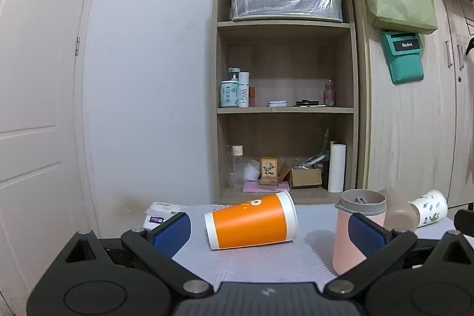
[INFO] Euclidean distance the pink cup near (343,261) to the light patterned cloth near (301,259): 7.5 cm
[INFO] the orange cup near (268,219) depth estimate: 35.8 cm
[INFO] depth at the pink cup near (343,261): 28.5 cm
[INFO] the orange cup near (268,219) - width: 6.8 cm
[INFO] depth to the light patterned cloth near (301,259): 34.0 cm
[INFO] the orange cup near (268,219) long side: 13.4 cm
